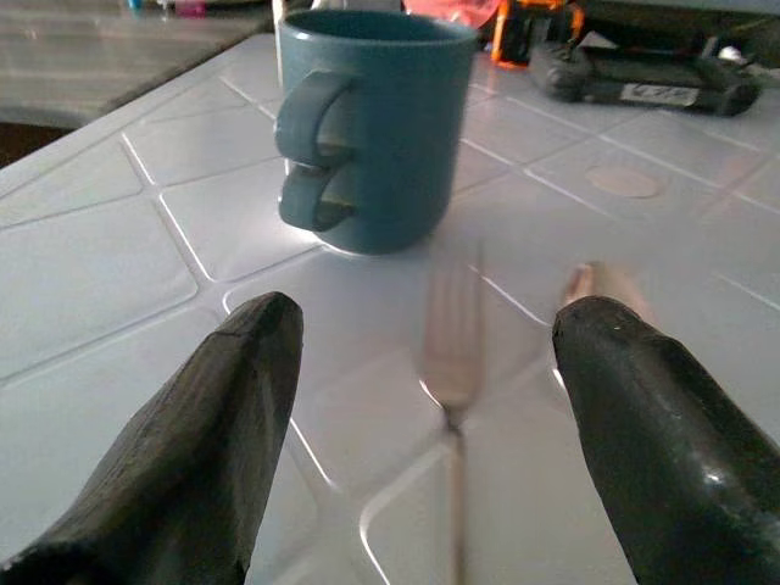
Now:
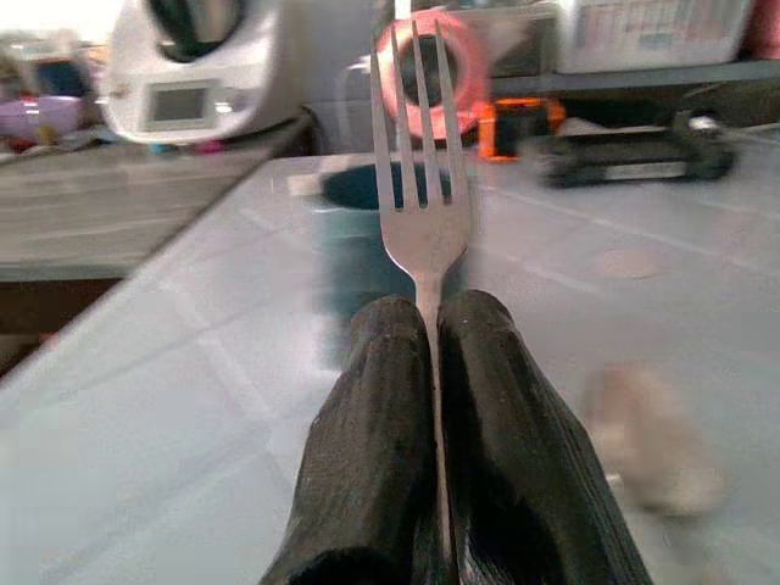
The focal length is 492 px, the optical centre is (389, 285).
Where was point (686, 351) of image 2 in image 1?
[670, 271]
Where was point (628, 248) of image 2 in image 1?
[628, 167]
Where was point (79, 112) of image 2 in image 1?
out of view
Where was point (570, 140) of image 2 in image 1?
[586, 51]
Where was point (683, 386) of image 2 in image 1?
[660, 303]
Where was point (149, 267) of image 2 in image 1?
[108, 120]
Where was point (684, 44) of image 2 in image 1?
out of view
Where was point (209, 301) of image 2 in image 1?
[169, 160]
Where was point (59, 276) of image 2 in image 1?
[6, 117]
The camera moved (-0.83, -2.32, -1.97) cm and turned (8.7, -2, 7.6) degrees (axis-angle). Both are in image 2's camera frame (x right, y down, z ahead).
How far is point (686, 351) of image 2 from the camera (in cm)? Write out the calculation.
In image 1: (670, 271)
Lens distortion: small
With the camera's turn undone = (670, 271) rotated by (-8.7, 2, -7.6) degrees = (694, 307)
Disparity in y = 307 - 351 = -44 px
Pixels from centre = 307 - 285 = 22 px
Depth = (focal length * move down - pixels from centre * move ahead) / disparity = (492 * (-2.32) - 22 * (-1.97)) / (-44) = (-1141.44 - (-43.34)) / (-44) = -1098.1 / (-44) = 25.0 cm
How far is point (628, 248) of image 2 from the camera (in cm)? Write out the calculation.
In image 1: (628, 167)
Lens distortion: small
With the camera's turn undone = (628, 167) rotated by (-8.7, 2, -7.6) degrees = (629, 211)
Disparity in y = 211 - 248 = -37 px
Pixels from centre = 211 - 285 = -74 px
Depth = (focal length * move down - pixels from centre * move ahead) / disparity = (492 * (-2.32) - (-74) * (-1.97)) / (-37) = (-1141.44 - 145.78) / (-37) = -1287.22 / (-37) = 34.8 cm
